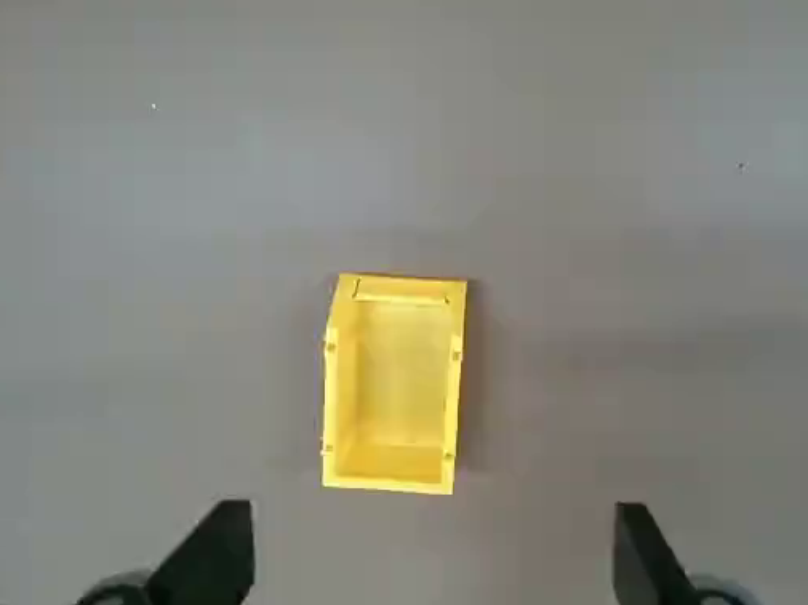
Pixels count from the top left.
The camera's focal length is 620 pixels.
Tell the distance of the fingers tips to the yellow box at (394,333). Reply in plain English.
Answer: Roughly 43.7 centimeters.
